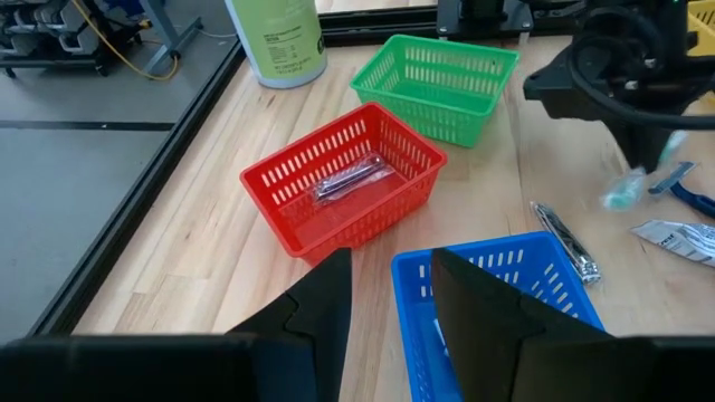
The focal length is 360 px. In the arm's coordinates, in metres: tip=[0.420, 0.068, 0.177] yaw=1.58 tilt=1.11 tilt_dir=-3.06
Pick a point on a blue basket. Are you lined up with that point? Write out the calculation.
Blue basket: pixel (525, 258)
Where the gripper would land if lowered vertically: (413, 388)
Error right in the picture ≈ 0.088 m
Error up in the picture ≈ 0.086 m
Picture right, in the arm's axes = (cos(yaw), sin(yaw)) = (cos(1.58), sin(1.58)) = (-0.009, 1.000)
Picture up, in the arm's axes = (-sin(yaw), cos(yaw)) = (-1.000, -0.009)
Move = error right × picture right + error up × picture up = 0.088 × (-0.009, 1.000) + 0.086 × (-1.000, -0.009) = (-0.087, 0.087) m
Target = tip + move = (0.420, 0.068) + (-0.087, 0.087) = (0.333, 0.155) m
Distance to move = √((-0.087)² + 0.087²) = 0.123 m
Lined up (within 0.02 m)? 0.123 ≥ 0.02, so no
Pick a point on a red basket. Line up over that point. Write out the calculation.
Red basket: pixel (314, 228)
Where the gripper would land if lowered vertically: (413, 388)
Error right in the picture ≈ -0.080 m
Error up in the picture ≈ 0.156 m
Picture right, in the arm's axes = (cos(yaw), sin(yaw)) = (cos(1.58), sin(1.58)) = (-0.009, 1.000)
Picture up, in the arm's axes = (-sin(yaw), cos(yaw)) = (-1.000, -0.009)
Move = error right × picture right + error up × picture up = -0.080 × (-0.009, 1.000) + 0.156 × (-1.000, -0.009) = (-0.155, -0.081) m
Target = tip + move = (0.420, 0.068) + (-0.155, -0.081) = (0.265, -0.013) m
Distance to move = √((-0.155)² + (-0.081)²) = 0.175 m
Lined up to begin with (within 0.02 m)? 0.175 ≥ 0.02, so no
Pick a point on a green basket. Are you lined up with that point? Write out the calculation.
Green basket: pixel (432, 78)
Where the gripper would land if lowered vertically: (413, 388)
Error right in the picture ≈ 0.058 m
Error up in the picture ≈ 0.355 m
Picture right, in the arm's axes = (cos(yaw), sin(yaw)) = (cos(1.58), sin(1.58)) = (-0.009, 1.000)
Picture up, in the arm's axes = (-sin(yaw), cos(yaw)) = (-1.000, -0.009)
Move = error right × picture right + error up × picture up = 0.058 × (-0.009, 1.000) + 0.355 × (-1.000, -0.009) = (-0.356, 0.055) m
Target = tip + move = (0.420, 0.068) + (-0.356, 0.055) = (0.064, 0.123) m
Distance to move = √((-0.356)² + 0.055²) = 0.360 m
Lined up (within 0.02 m)? 0.360 ≥ 0.02, so no
